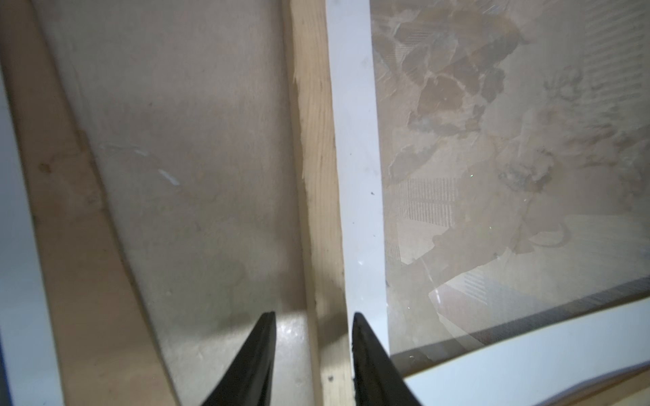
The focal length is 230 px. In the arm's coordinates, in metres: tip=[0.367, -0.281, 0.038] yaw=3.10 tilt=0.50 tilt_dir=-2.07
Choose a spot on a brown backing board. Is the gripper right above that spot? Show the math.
Brown backing board: pixel (111, 368)
Spot straight below the gripper: (305, 315)
Error right in the image ≈ -0.081 m
Error up in the image ≈ -0.018 m
Image right, in the arm's axes = (cos(yaw), sin(yaw)) = (cos(3.10), sin(3.10)) = (-0.999, 0.042)
Image up, in the arm's axes = (-sin(yaw), cos(yaw)) = (-0.042, -0.999)
Move = error right × image right + error up × image up = -0.081 × (-0.999, 0.042) + (-0.018) × (-0.042, -0.999) = (0.082, 0.015) m
Goal = tip + move = (0.367, -0.281) + (0.082, 0.015) = (0.449, -0.266) m
Length of the move = √(0.082² + 0.015²) = 0.083 m
Lined up (within 0.02 m)? 0.083 ≥ 0.02, so no
